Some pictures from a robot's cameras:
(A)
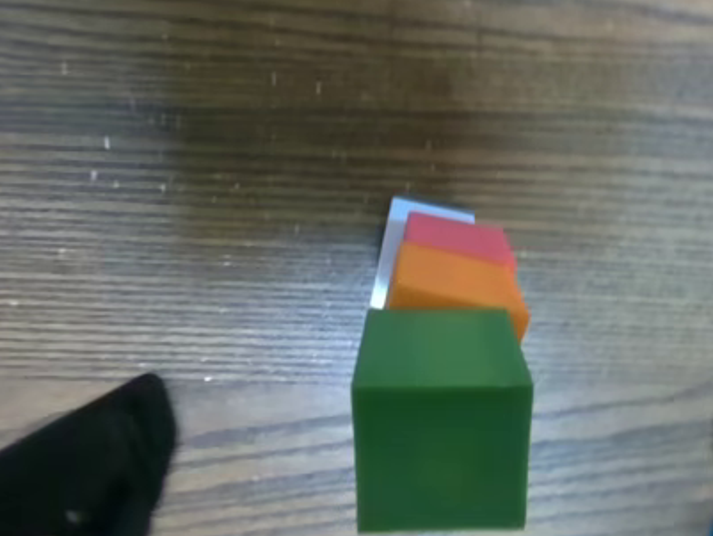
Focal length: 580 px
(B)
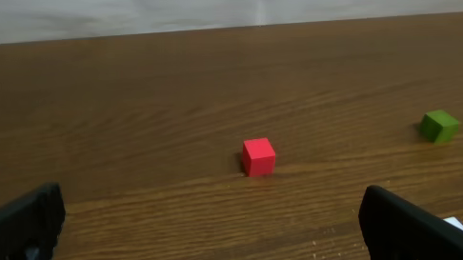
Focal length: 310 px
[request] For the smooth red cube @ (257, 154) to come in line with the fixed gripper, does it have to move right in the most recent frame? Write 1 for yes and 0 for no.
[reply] 0
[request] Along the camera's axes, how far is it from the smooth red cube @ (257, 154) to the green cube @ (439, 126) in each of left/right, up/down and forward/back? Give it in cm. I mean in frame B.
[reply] 21.8 centimeters right, 2.2 centimeters up, 4.9 centimeters forward
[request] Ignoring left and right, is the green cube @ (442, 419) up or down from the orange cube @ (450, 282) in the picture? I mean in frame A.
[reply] down
